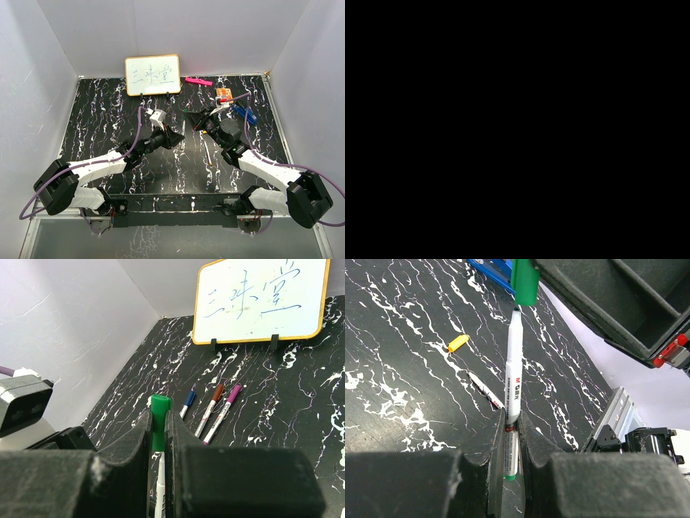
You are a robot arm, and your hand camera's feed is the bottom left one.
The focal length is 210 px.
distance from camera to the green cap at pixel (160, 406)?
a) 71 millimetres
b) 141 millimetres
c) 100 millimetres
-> b
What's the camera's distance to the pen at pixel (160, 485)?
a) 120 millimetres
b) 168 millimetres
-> b
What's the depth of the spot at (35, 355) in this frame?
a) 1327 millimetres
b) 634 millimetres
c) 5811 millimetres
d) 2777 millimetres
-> b
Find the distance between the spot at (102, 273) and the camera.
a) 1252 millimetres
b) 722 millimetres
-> b
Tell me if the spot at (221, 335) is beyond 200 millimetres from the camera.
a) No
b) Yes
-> b
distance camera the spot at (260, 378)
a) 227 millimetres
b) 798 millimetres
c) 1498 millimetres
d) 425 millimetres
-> d
